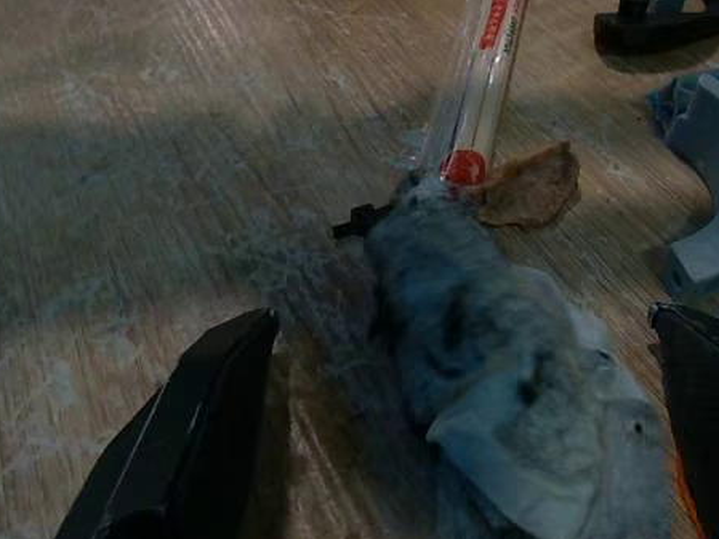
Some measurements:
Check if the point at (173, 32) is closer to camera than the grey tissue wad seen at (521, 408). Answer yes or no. no
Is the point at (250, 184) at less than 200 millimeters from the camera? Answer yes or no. yes
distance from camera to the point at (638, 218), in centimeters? 12.5 centimeters
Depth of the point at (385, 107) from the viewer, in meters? 0.156 meters
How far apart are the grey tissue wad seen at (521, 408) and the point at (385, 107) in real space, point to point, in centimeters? 9.3 centimeters
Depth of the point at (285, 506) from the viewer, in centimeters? 9.9 centimeters
